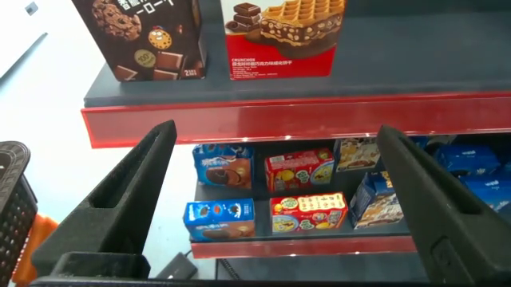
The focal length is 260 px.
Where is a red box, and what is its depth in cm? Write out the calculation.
Location: (299, 170)
Edge pixels: (266, 174), (333, 165)
Size in the image = sqrt((333 - 266)^2 + (174 - 165)^2) = 68 px
Physical size: about 15.2 cm
Depth = focal length * physical size / size in the image = 260 * 15.2 / 68 = 58.1 cm
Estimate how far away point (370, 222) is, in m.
0.539
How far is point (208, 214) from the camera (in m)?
0.501
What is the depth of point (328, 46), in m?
0.220
